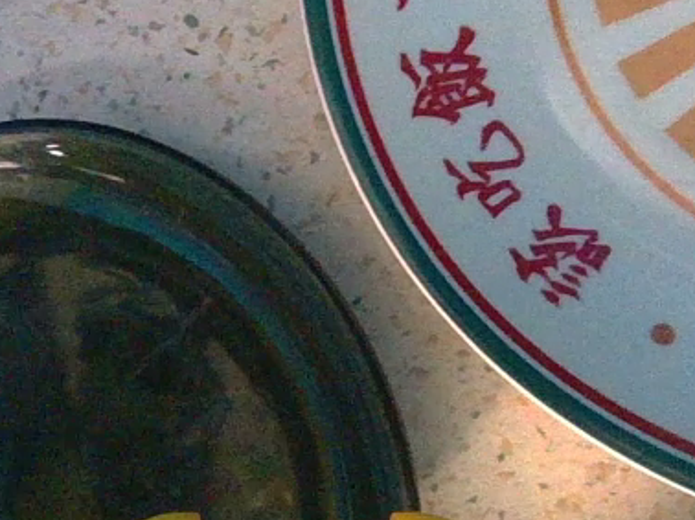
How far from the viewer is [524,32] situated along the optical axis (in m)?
0.120

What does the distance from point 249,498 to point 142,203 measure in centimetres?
6.0

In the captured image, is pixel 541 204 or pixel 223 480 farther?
pixel 223 480

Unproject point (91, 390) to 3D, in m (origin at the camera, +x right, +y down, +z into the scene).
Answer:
(-0.054, 0.028, 0.147)

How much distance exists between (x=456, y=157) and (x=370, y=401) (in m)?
0.041

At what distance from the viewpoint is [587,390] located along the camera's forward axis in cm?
10.8

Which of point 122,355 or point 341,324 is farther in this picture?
point 122,355

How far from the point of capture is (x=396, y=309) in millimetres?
133

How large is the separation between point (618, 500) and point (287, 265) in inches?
2.70

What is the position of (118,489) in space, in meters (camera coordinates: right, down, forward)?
(-0.048, 0.049, 0.147)

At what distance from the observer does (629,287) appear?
11.3cm

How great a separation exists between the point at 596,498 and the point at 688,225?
0.048 m

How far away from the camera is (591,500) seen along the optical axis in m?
0.125

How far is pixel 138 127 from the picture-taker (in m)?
0.146

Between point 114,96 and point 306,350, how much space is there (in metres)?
0.070

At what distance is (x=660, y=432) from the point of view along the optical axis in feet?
0.346

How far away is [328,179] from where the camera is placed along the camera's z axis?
13.5 cm

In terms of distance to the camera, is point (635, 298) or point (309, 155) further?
point (309, 155)

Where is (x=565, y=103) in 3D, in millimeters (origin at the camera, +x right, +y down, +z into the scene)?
(35, -25, 120)

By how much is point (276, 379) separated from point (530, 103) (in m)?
0.064

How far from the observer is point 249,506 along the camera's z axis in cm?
13.7
